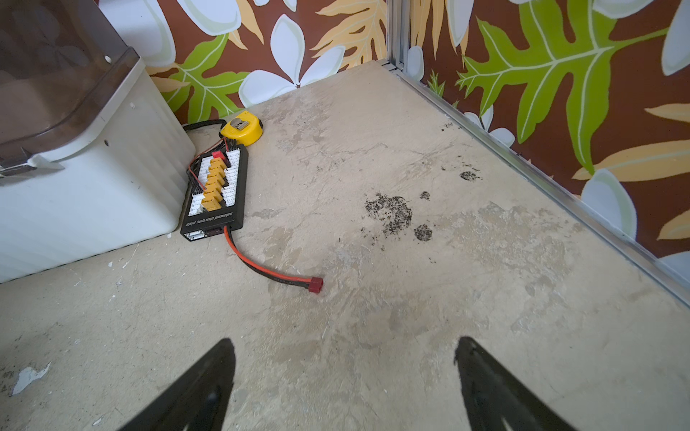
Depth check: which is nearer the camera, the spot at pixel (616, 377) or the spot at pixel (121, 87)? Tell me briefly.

Should be the spot at pixel (616, 377).

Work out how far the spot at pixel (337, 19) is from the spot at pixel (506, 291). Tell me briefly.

Around 496 mm.

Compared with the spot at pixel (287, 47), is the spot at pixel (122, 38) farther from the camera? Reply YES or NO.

NO

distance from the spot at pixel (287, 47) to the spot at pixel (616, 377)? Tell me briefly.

Straight line: 574 mm.

